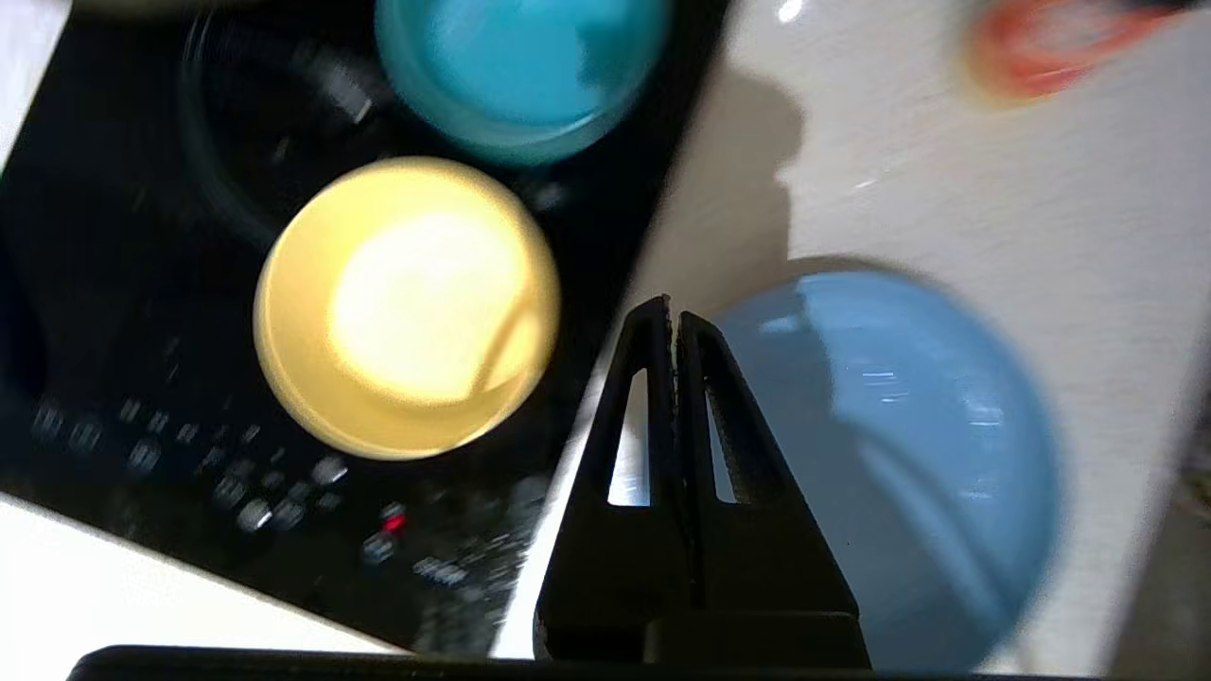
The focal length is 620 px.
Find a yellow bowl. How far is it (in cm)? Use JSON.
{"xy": [405, 324], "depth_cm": 29.9}
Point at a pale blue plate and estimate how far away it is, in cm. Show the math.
Position in the image: (910, 424)
Opposite edges: (838, 274), (1004, 635)
Size in pixels = sqrt((1004 - 838)**2 + (635 - 274)**2) = 397 px
Real size ~ 18.9 cm
Distance = focal length * real size / size in pixels = 620 * 18.9 / 397 = 29.5 cm
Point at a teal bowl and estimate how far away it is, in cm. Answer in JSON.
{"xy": [518, 72], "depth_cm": 29.4}
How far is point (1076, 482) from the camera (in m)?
0.31
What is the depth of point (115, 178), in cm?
29.8
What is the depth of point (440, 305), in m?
0.30
